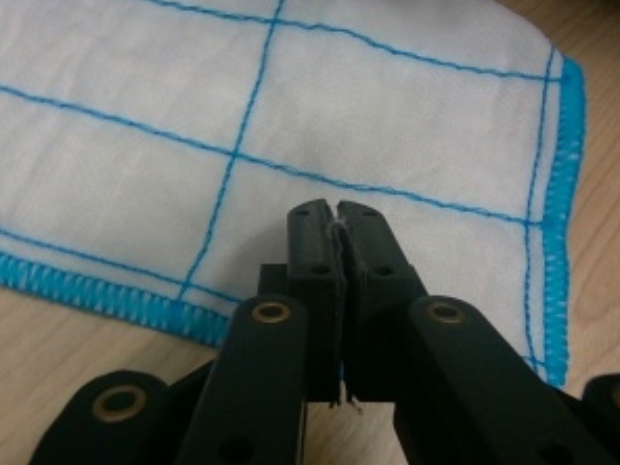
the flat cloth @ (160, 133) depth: 12.3 cm.
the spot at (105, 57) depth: 13.1 cm.
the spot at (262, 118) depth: 13.0 cm.
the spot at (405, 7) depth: 15.7 cm.
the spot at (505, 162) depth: 13.7 cm.
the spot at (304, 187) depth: 12.2 cm.
